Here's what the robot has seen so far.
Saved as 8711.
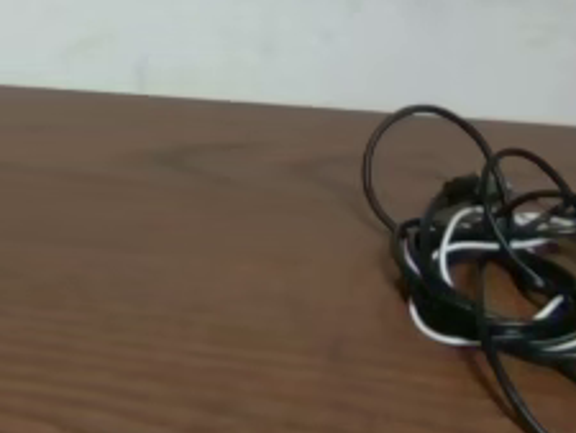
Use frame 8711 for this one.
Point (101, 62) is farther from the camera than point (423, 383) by 22.1 cm.
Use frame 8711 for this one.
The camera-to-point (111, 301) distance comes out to 39.4 cm.
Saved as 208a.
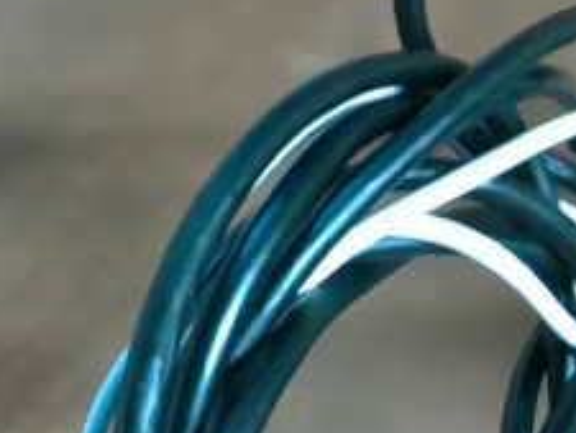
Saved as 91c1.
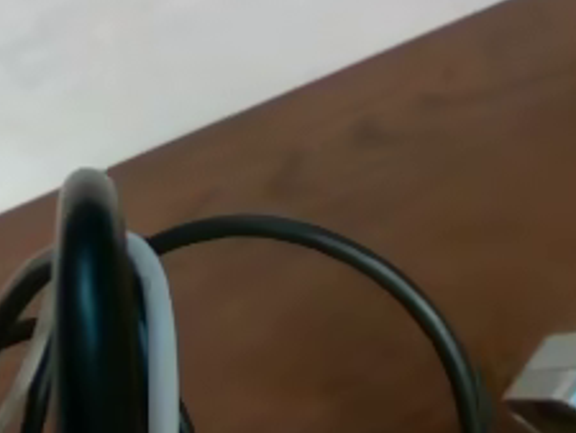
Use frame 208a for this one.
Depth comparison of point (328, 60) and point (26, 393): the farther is point (328, 60).
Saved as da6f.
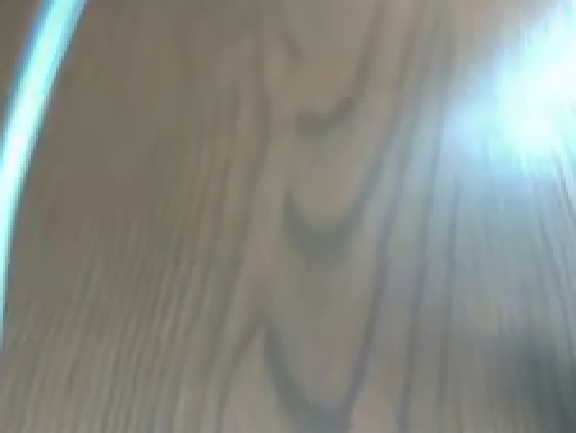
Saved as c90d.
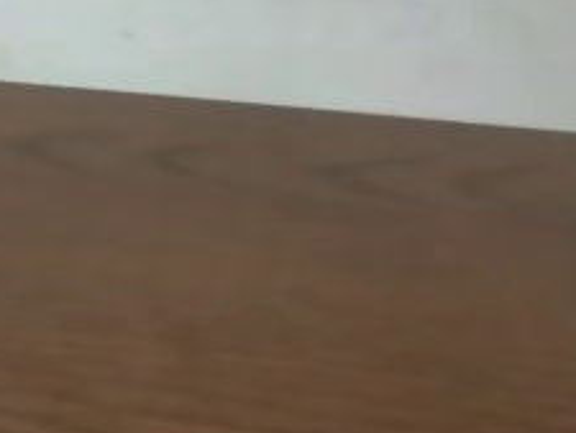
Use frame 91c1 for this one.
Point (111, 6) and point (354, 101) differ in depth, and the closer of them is point (111, 6).
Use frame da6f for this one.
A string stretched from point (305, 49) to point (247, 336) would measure 19.5 cm.
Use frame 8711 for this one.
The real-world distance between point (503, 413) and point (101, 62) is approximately 37.8 cm.
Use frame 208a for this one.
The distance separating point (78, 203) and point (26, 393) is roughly 9.0 cm.
